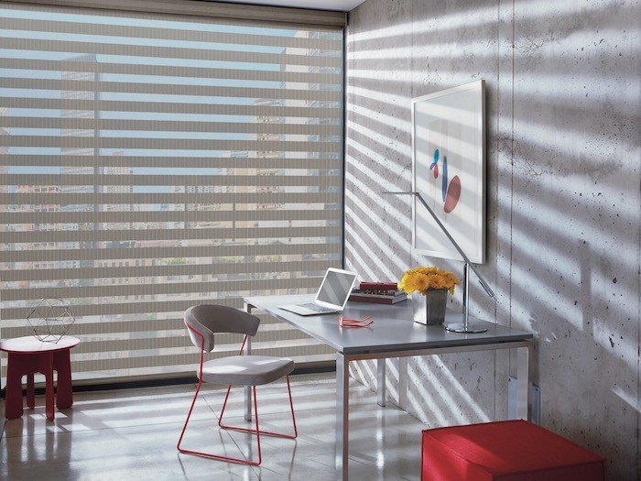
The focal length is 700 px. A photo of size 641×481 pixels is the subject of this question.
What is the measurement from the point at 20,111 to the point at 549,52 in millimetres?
3461

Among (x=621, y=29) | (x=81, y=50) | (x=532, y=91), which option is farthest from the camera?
(x=81, y=50)

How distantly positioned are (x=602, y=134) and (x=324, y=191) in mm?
2898

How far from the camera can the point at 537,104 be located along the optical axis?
309 cm

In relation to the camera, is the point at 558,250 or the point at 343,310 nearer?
the point at 558,250

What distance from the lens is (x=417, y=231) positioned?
166 inches

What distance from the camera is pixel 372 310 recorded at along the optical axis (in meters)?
3.77

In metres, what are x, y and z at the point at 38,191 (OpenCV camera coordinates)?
(-1.93, -0.34, 4.77)

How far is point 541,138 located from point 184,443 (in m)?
2.42

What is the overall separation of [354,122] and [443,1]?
57.9 inches

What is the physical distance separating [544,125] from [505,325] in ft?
3.14

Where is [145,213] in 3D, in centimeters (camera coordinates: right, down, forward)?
(-125, -20, 498)

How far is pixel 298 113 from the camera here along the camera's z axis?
5305mm

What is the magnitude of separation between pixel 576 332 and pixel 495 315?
60 centimetres

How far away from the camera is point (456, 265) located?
3805mm

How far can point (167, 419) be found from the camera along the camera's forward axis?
4234 millimetres

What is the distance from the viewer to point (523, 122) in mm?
3201

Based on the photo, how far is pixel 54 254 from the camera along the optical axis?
4812mm

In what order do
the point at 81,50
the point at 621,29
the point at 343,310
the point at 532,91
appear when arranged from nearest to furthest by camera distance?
the point at 621,29 < the point at 532,91 < the point at 343,310 < the point at 81,50

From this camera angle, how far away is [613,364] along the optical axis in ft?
8.72

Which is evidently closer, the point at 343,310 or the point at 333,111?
the point at 343,310

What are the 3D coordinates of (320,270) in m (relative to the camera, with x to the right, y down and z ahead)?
(0.00, 0.23, 5.39)

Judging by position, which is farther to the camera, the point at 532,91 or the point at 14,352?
the point at 14,352
